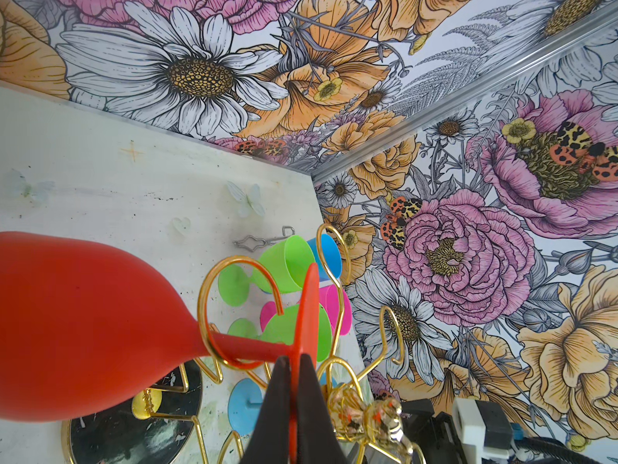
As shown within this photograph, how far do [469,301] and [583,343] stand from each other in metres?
0.22

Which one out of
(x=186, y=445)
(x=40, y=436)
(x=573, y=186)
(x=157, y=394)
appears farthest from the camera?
(x=573, y=186)

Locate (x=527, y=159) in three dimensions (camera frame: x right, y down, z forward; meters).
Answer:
(0.528, -0.166, 0.664)

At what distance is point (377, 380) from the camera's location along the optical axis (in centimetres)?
87.6

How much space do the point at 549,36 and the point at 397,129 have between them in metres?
0.35

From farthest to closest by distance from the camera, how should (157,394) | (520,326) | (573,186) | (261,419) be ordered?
1. (520,326)
2. (573,186)
3. (157,394)
4. (261,419)

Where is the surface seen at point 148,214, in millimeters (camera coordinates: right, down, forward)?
(-258, -27, 403)

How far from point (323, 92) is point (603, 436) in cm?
91.4

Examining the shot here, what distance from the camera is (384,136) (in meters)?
0.81

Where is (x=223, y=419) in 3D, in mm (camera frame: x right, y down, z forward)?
(-135, 274, 411)

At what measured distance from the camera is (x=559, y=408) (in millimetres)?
651

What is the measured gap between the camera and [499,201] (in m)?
0.69

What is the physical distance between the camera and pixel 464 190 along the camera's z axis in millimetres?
735

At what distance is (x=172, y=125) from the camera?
491 millimetres

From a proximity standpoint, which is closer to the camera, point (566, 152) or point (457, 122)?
point (566, 152)

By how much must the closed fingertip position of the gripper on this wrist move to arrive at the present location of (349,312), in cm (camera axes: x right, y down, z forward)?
(8.0, 9.1, 39.9)

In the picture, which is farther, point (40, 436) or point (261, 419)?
point (40, 436)

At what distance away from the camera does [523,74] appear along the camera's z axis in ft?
2.16

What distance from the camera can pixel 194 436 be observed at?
0.37 metres

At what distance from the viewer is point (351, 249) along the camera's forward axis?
914 millimetres

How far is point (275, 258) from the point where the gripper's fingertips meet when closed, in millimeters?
313

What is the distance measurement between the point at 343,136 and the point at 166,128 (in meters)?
0.47

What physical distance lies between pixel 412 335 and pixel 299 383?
83.6 cm

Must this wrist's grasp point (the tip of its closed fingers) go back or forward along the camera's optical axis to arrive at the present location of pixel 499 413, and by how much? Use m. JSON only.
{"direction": "forward", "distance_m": 0.202}

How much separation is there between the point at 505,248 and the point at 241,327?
0.67 metres

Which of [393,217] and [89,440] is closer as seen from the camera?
[89,440]

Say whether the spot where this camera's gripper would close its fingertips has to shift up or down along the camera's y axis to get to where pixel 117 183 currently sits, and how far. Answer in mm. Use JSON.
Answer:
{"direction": "up", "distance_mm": 116}
